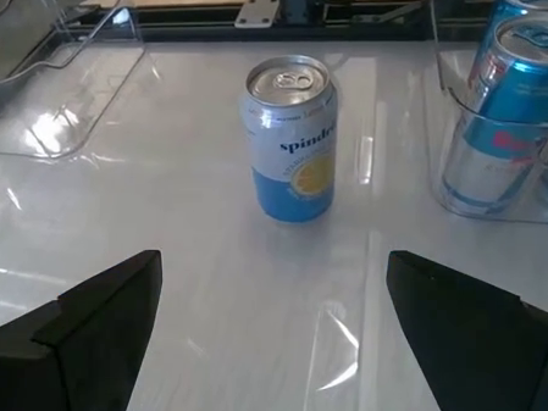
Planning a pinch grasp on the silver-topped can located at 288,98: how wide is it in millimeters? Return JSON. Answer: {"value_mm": 60}
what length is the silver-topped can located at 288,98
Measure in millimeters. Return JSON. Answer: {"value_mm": 126}
